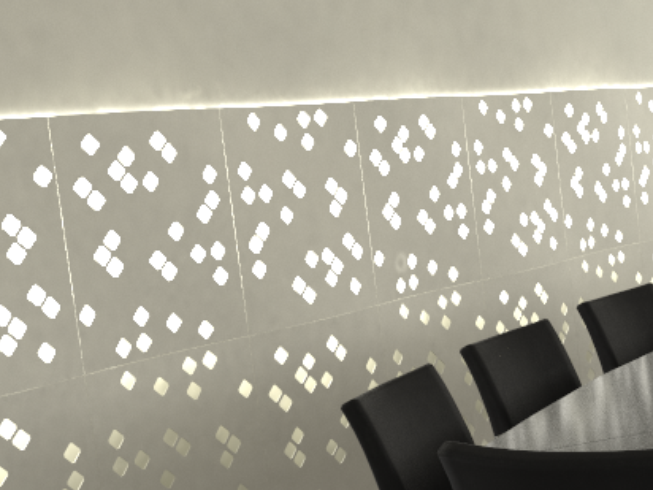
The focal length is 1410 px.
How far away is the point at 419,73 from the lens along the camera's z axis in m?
4.86

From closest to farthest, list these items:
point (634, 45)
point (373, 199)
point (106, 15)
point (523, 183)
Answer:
point (106, 15), point (373, 199), point (523, 183), point (634, 45)

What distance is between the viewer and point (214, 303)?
13.1 feet

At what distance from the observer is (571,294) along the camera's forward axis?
17.8ft

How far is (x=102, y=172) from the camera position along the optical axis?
12.1ft

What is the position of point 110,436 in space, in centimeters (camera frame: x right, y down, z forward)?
(-56, 50, 375)

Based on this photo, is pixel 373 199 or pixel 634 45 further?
pixel 634 45

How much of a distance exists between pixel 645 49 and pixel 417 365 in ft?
7.27

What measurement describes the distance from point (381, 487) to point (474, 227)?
7.79ft

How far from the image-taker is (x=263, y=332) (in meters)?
4.11

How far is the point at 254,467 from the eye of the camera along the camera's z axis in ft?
13.3

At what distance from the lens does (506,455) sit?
2052 millimetres

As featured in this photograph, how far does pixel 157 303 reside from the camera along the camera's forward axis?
384cm

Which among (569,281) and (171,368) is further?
(569,281)

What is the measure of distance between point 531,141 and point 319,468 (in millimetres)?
1670

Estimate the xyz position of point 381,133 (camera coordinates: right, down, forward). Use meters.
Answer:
(0.18, -0.36, 4.57)

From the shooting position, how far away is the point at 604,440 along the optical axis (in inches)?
97.9

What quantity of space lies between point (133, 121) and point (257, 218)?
0.53 m

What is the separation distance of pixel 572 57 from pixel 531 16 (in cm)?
32

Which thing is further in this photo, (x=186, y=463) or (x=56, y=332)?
(x=186, y=463)

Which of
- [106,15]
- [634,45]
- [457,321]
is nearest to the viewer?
[106,15]

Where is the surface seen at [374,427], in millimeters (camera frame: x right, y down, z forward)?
(93, 349, 2687)

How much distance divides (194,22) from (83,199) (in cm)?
71
